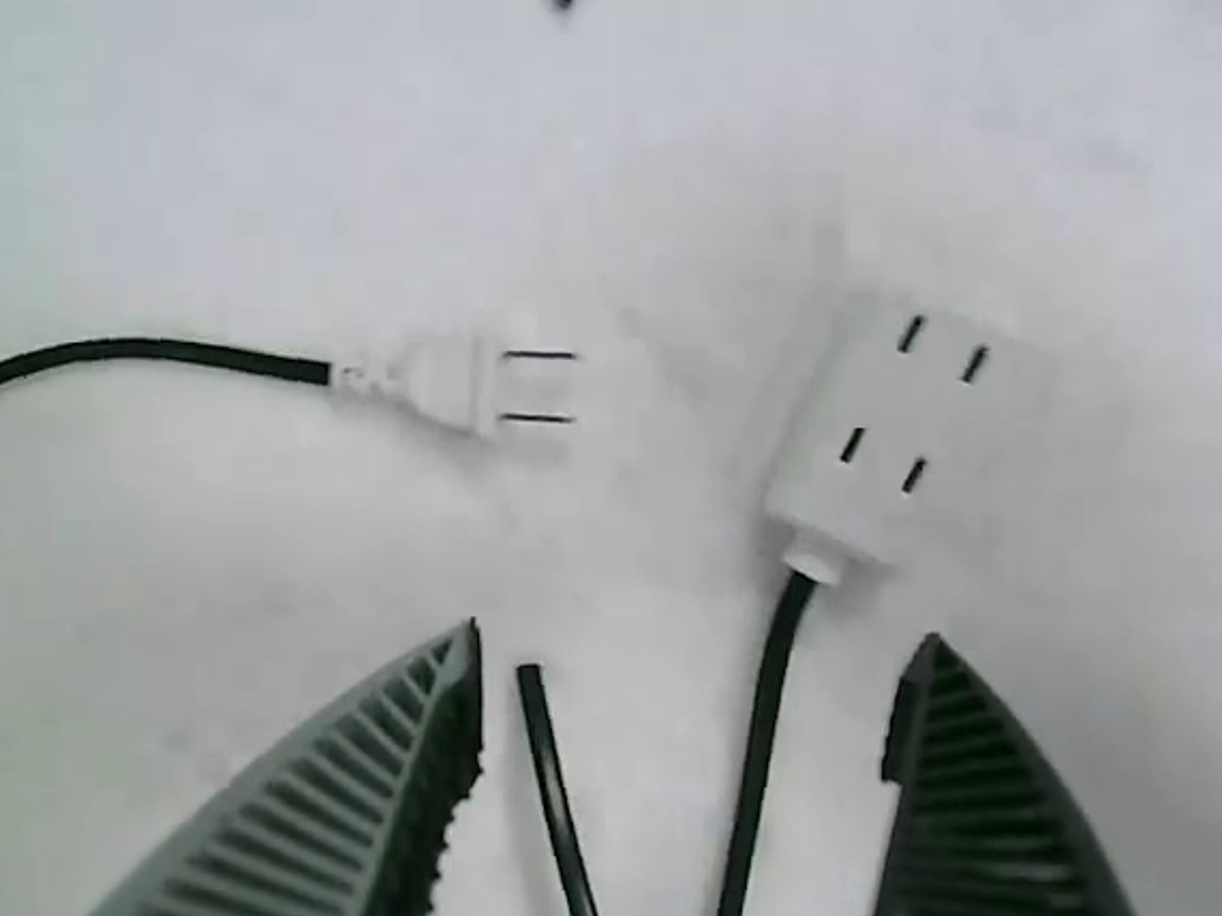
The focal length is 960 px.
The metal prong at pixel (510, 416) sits twenty-one centimetres from the camera.
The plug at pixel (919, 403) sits nineteen centimetres from the camera.
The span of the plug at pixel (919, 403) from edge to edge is four centimetres.
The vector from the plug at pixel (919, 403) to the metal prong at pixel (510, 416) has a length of eight centimetres.
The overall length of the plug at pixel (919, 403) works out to six centimetres.
